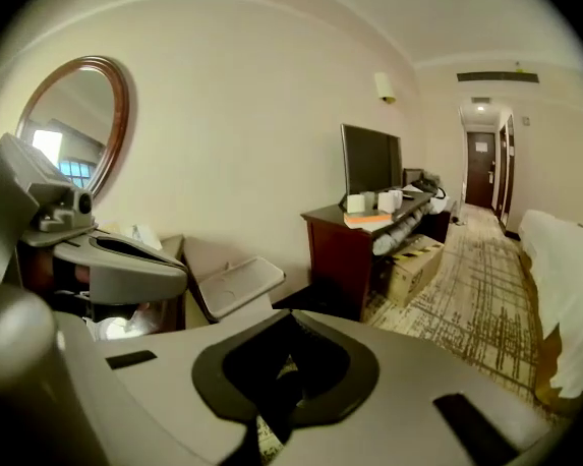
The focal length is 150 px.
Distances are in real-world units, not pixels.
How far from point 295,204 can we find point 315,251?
1.034ft

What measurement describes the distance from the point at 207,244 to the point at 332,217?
643mm

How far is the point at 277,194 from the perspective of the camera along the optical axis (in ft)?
2.676

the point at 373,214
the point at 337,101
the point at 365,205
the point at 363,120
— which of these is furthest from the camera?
the point at 363,120

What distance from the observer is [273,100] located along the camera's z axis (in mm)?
657

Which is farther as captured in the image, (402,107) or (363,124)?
(402,107)

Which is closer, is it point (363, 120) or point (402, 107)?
point (363, 120)

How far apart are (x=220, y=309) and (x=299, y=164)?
807 mm

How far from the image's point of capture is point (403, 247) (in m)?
1.026

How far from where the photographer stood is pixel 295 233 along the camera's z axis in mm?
939

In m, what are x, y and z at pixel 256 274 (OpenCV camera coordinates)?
(-0.150, 0.180, 0.647)

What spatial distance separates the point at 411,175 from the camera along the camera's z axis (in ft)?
5.317

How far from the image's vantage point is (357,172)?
0.832 meters

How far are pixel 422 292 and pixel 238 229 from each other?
55.76 inches

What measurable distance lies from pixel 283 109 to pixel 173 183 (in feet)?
2.205

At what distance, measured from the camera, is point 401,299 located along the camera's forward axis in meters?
0.890

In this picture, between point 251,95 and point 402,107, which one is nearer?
point 251,95

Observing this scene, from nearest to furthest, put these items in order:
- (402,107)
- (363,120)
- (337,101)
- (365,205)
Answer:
(365,205) < (337,101) < (363,120) < (402,107)

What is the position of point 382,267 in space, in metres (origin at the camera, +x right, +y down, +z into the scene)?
(0.641, 0.244, 0.987)

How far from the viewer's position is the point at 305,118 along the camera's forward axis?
0.777 m

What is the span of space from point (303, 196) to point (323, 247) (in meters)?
0.322

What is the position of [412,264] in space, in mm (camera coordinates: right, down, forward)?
(805, 210, 860)

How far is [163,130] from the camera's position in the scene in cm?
46.3
